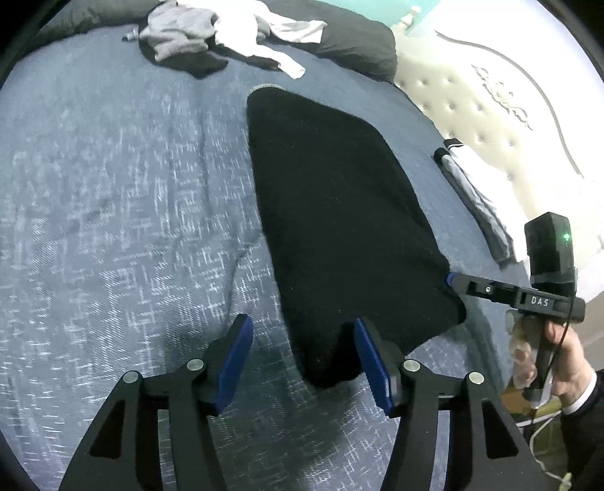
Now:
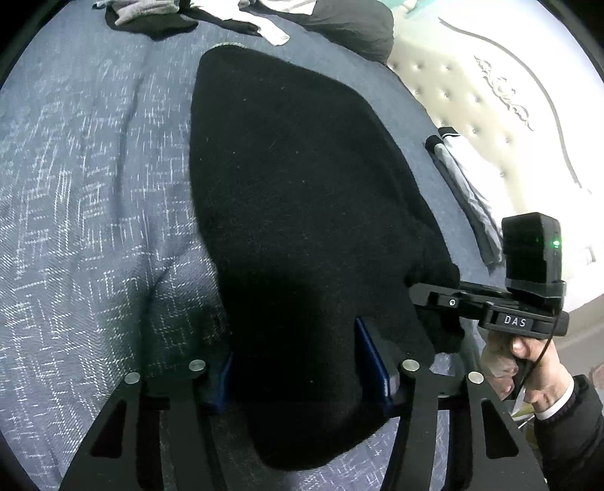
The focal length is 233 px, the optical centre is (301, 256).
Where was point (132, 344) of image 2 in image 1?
[223, 295]
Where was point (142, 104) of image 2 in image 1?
[208, 136]
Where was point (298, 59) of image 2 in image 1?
[316, 91]
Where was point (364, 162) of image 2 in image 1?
[376, 177]
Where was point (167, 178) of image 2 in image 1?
[240, 191]
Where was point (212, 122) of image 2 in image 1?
[269, 152]
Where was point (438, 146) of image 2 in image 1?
[445, 158]
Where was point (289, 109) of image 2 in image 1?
[319, 142]
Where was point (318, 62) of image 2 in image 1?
[333, 92]
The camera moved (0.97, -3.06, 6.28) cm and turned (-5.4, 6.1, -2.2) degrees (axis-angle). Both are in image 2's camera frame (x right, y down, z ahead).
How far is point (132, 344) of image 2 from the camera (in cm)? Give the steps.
Same point in image 1: (223, 295)
Lens distortion: too large to triangulate
Depth ≈ 8.1 cm
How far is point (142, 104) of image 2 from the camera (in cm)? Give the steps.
Same point in image 1: (208, 136)
Lens distortion: too large to triangulate
Depth ≈ 11.5 cm
